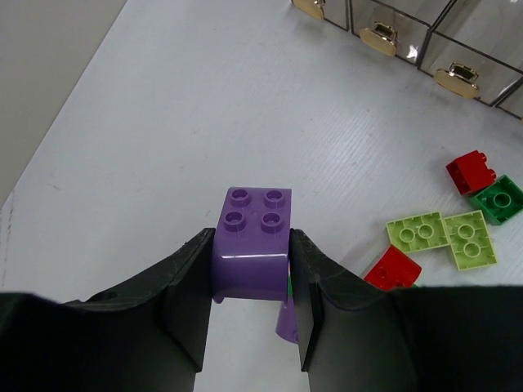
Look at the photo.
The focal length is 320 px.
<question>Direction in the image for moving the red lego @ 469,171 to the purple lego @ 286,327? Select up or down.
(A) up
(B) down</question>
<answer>(B) down</answer>
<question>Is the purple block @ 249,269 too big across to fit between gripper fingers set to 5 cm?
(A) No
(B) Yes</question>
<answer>(A) No</answer>
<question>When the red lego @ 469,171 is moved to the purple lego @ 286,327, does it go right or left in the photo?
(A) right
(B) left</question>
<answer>(B) left</answer>
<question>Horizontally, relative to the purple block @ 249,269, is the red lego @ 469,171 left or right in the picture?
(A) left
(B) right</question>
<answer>(B) right</answer>
